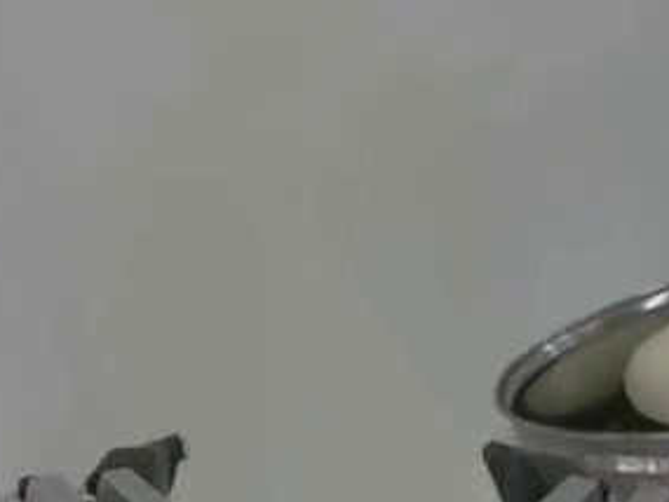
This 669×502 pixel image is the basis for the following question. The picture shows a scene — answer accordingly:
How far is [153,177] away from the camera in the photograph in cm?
74.5

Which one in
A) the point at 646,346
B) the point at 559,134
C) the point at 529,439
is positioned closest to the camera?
the point at 529,439

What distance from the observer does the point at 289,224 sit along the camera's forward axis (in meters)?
0.74

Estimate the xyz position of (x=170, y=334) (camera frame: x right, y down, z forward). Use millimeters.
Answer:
(-160, 81, 747)

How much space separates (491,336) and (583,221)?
0.14 m

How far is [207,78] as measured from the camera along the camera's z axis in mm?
742

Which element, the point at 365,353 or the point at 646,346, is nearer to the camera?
the point at 646,346

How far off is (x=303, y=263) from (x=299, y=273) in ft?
0.03

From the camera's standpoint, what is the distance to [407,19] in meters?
0.73

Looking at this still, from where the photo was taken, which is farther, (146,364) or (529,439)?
(146,364)

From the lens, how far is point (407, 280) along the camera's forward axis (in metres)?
0.74

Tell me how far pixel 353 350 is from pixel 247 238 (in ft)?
0.48

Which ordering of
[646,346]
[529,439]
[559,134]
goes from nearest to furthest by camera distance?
1. [529,439]
2. [646,346]
3. [559,134]

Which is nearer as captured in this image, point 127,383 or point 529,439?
point 529,439

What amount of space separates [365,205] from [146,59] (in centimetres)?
25.2

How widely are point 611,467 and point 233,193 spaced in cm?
49.0

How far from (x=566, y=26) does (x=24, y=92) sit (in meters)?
0.52

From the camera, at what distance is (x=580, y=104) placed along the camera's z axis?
0.73 m

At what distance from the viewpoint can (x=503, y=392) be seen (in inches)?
17.60

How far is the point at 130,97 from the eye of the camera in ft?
2.44

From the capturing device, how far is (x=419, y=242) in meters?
0.74

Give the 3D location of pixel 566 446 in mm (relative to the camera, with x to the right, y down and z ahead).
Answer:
(103, 87, 347)

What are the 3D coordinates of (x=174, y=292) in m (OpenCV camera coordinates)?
(-0.155, 0.040, 0.746)
